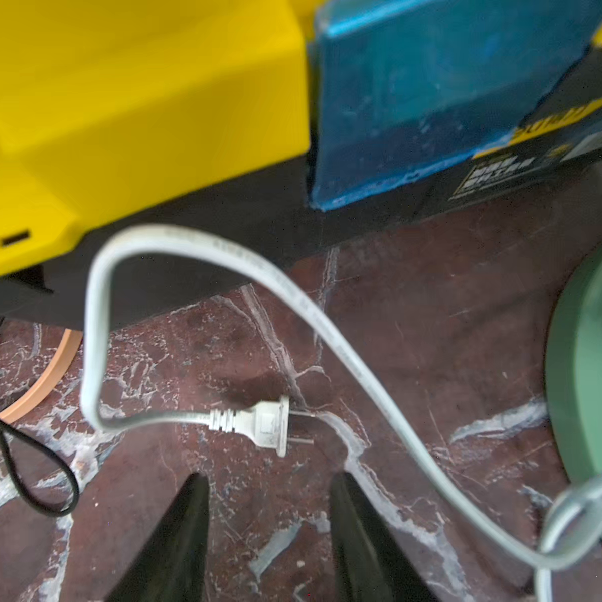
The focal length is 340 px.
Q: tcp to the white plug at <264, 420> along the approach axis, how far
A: 0.066 metres
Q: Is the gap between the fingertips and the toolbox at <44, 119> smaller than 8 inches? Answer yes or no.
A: yes
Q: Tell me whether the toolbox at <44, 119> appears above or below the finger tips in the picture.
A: above
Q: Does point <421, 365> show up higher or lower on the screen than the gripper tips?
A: higher
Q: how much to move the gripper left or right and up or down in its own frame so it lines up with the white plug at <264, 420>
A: 0.003 metres to the left; 0.042 metres down
